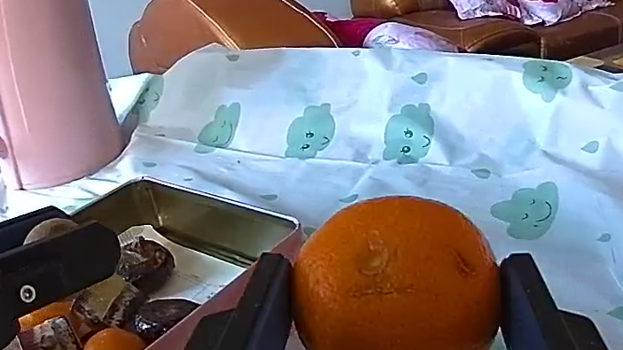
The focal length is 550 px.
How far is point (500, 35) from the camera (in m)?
2.343
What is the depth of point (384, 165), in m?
0.430
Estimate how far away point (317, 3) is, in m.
2.818
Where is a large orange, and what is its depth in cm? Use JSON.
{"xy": [397, 307], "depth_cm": 10.0}
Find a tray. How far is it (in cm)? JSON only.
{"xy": [200, 217], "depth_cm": 32.6}
